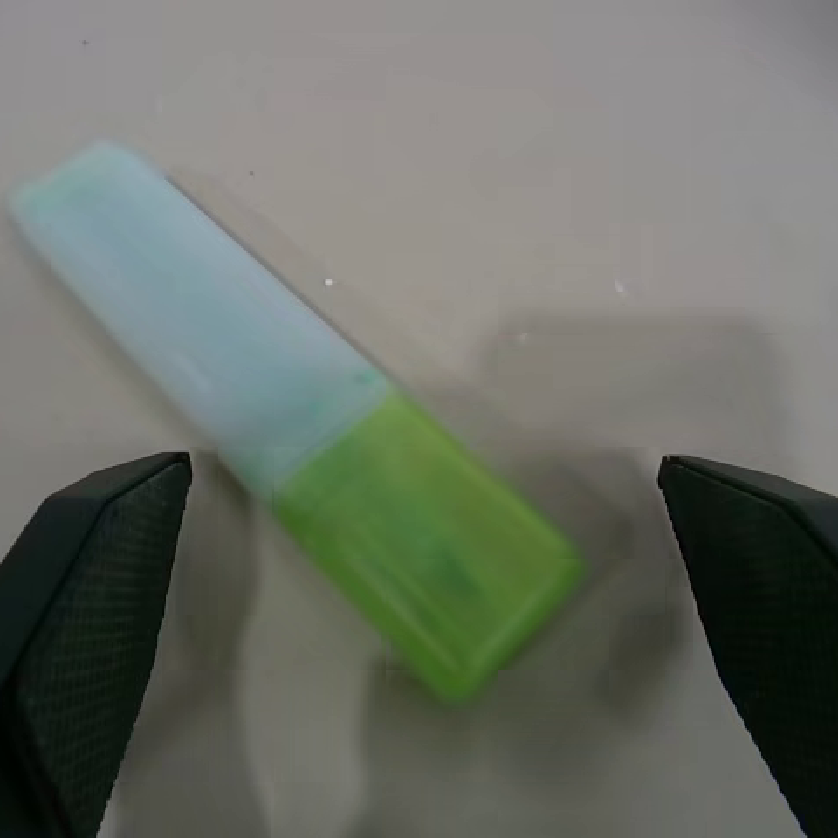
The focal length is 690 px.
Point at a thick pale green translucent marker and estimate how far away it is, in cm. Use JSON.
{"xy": [449, 563], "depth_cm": 9.4}
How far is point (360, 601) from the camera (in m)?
0.095
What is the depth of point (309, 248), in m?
0.126
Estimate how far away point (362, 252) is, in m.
0.126
